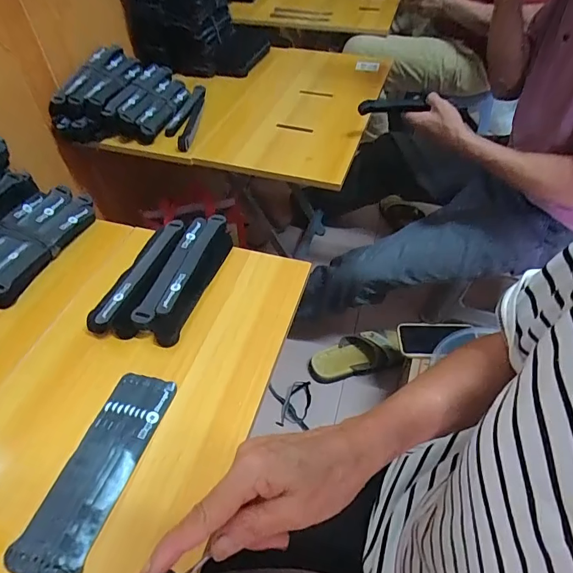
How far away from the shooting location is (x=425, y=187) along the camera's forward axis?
48.22 inches

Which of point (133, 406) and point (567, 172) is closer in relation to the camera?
point (133, 406)

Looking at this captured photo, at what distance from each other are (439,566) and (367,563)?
0.130m

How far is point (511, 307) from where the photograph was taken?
0.324m

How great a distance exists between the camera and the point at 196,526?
0.230 meters

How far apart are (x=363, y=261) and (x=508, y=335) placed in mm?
526

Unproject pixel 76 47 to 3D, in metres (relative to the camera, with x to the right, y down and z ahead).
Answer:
(-0.450, -0.512, 0.869)

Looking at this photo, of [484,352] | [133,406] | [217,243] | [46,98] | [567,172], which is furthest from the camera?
[46,98]

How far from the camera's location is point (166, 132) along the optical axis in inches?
31.89

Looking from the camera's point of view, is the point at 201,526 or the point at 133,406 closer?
the point at 201,526

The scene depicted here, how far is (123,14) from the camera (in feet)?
3.059

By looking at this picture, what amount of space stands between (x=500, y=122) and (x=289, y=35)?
2.952 feet

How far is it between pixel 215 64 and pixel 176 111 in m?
0.223

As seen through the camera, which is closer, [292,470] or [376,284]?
[292,470]

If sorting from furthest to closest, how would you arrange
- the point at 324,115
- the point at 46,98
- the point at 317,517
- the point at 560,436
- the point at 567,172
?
1. the point at 324,115
2. the point at 46,98
3. the point at 567,172
4. the point at 317,517
5. the point at 560,436

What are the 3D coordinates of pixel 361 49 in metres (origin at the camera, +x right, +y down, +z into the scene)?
(0.237, -0.746, 1.276)

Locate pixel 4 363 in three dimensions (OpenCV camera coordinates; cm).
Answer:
(-45.7, 12.5, 65.7)

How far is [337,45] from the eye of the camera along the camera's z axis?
133.7 centimetres

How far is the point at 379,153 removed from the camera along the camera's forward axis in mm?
1074

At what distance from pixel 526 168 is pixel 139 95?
748 mm

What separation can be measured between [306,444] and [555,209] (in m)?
0.735

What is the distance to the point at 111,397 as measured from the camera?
45.8cm

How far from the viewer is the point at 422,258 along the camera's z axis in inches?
32.82
